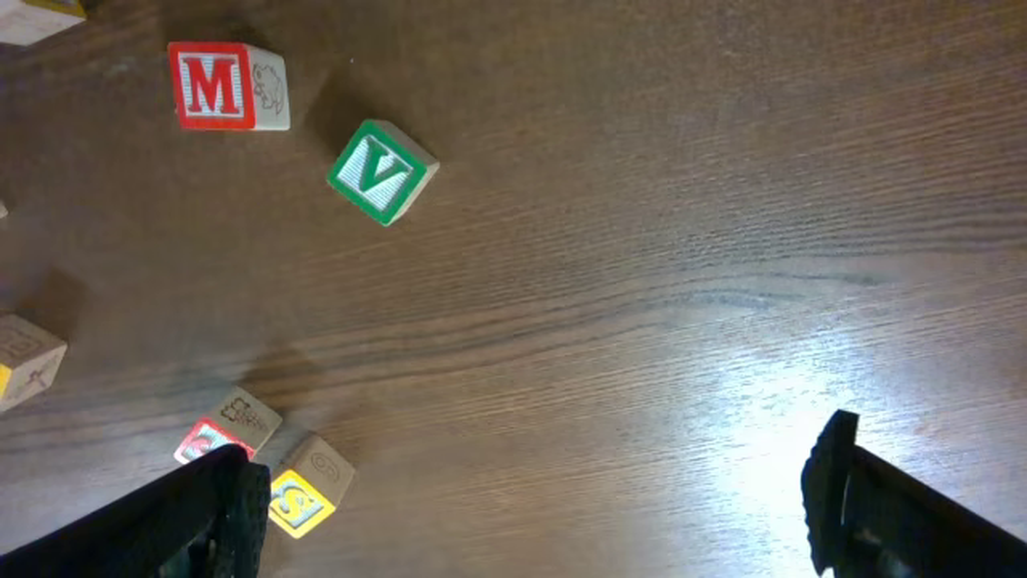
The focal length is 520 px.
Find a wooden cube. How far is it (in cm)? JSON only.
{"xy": [312, 482], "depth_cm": 24.8}
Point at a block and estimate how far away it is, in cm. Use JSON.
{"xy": [382, 170], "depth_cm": 20.2}
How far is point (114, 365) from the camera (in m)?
0.266
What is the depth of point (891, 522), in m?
0.072
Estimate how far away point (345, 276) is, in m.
0.248
